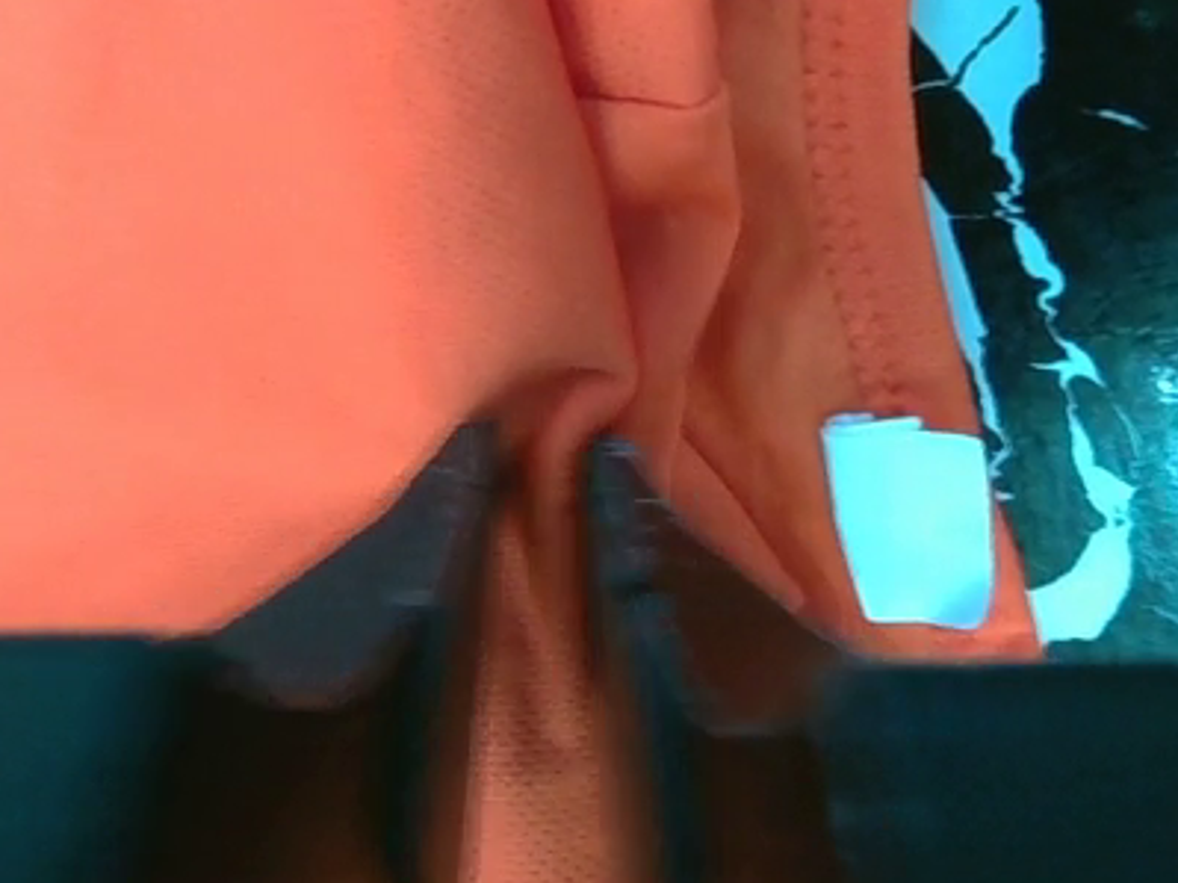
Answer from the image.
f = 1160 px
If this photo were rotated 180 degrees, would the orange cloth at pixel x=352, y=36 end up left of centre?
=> No
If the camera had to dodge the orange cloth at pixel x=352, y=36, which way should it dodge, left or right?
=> Right
